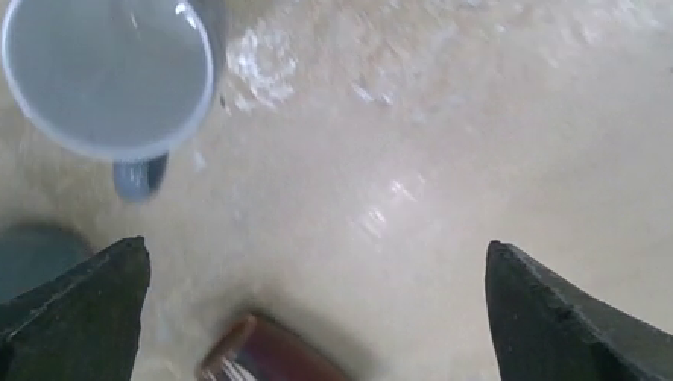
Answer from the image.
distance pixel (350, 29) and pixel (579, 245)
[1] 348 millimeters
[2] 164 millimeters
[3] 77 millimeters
[2] 164 millimeters
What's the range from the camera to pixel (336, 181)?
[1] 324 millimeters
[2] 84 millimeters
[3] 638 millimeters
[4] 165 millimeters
[1] 324 millimeters
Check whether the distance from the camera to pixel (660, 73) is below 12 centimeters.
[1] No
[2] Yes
[1] No
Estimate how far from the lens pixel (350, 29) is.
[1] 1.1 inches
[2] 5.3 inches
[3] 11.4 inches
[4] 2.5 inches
[3] 11.4 inches
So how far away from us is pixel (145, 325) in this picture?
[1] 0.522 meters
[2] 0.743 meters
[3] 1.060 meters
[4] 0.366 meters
[4] 0.366 meters
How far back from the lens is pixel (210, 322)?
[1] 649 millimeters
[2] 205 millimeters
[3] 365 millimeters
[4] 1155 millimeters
[3] 365 millimeters
